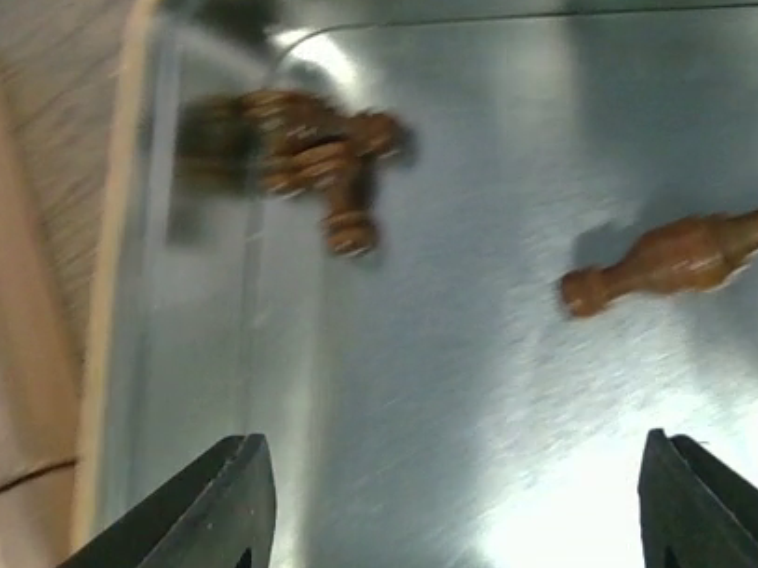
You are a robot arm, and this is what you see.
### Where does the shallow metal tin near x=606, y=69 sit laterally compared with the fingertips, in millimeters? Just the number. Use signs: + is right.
36

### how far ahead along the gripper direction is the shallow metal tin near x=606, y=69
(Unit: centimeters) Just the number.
10.1

